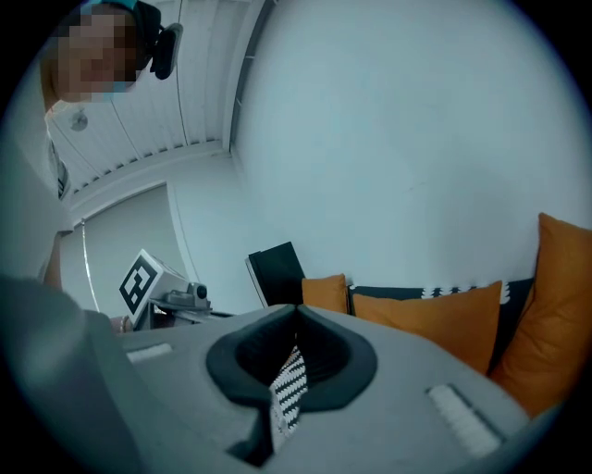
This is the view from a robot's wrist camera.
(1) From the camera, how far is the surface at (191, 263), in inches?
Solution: 54.0 in
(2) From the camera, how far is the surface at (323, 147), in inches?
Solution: 24.8 in
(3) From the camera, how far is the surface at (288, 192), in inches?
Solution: 40.0 in
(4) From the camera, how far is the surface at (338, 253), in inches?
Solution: 30.7 in
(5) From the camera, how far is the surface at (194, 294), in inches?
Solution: 5.8 in
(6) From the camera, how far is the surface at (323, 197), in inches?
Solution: 29.4 in
